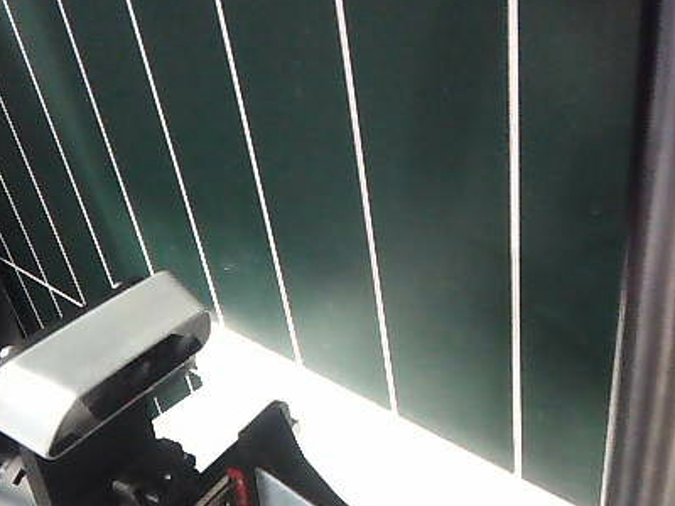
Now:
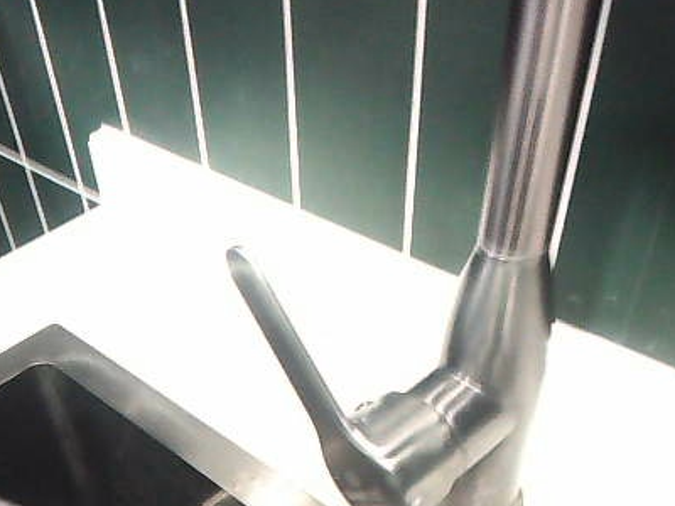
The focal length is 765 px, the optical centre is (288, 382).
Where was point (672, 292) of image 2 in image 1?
out of view
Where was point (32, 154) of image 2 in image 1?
hidden
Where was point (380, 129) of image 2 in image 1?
[478, 354]
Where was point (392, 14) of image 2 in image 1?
[482, 251]
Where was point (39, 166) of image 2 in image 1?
hidden
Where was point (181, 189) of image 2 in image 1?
[275, 384]
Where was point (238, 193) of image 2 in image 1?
[333, 392]
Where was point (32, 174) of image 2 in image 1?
hidden
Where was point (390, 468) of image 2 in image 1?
out of view
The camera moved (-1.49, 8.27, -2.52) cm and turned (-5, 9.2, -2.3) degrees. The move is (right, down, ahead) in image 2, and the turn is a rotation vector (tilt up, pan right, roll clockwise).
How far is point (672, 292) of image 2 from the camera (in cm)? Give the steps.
In image 1: out of view, so can't triangulate
Depth ≈ 31.5 cm
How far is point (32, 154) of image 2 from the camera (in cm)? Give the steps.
In image 1: hidden, so can't triangulate
Depth ≈ 63.8 cm
